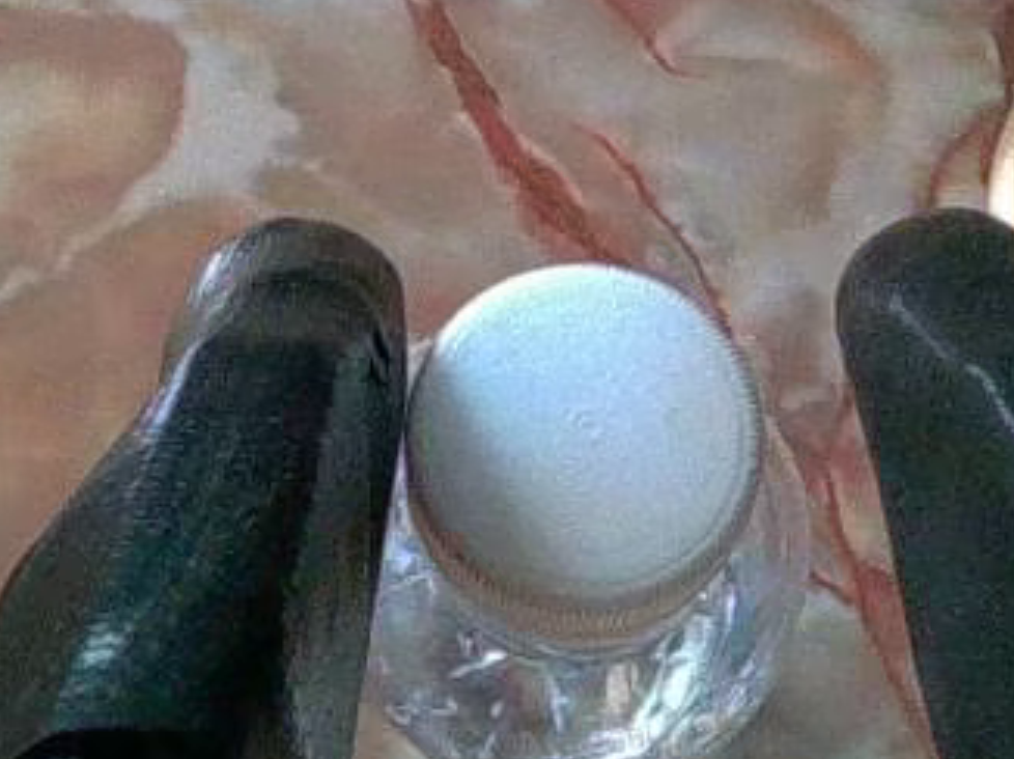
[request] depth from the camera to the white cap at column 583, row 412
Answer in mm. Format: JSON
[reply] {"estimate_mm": 97}
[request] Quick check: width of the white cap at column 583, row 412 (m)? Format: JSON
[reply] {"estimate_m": 0.03}
